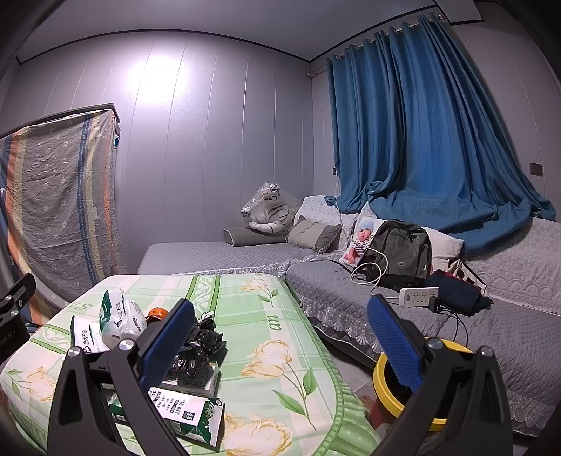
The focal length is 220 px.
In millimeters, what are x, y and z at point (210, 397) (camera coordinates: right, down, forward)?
(-99, 225, 234)

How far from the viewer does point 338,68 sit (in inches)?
73.45

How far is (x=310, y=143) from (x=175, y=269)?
7.382 feet

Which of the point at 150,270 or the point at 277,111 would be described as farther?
the point at 277,111

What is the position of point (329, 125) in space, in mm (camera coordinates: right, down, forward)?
(591, -1379, 2320)

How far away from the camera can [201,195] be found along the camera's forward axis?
79.58 inches

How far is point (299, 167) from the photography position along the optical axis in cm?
256.2

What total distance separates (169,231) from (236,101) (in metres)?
1.573

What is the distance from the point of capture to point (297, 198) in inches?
102.59

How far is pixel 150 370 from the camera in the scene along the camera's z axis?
0.062 m

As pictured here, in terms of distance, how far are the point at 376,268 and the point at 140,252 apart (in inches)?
78.83

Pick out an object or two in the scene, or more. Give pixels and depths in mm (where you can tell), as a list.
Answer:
- bin [384, 386]
- grey bed [210, 255]: 1566 mm

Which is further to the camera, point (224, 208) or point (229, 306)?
point (224, 208)

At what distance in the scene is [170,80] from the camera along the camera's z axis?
5.214 feet

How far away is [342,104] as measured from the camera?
6.341 feet

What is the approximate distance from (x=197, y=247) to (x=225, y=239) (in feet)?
1.251

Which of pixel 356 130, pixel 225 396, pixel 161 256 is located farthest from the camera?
pixel 356 130

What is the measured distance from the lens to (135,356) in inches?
2.41
